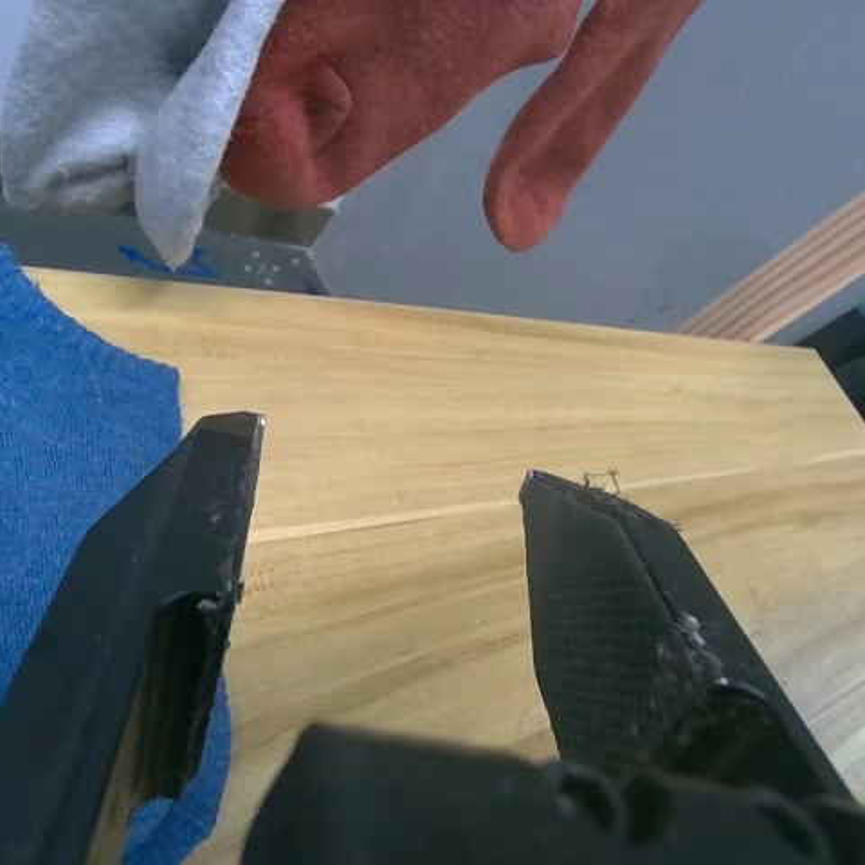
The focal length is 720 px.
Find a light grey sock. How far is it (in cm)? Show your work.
Position in the image: (127, 89)
Edge pixels: (17, 59), (229, 134)
Span in pixels = sqrt((229 - 17)^2 + (134 - 59)^2) = 225 px
Physical span: about 5.6 cm
Distance = focal length * physical span / span in pixels = 720 * 5.6 / 225 = 17.9 cm
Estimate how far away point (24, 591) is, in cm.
16.6
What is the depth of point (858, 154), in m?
0.553
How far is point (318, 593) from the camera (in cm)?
24.2
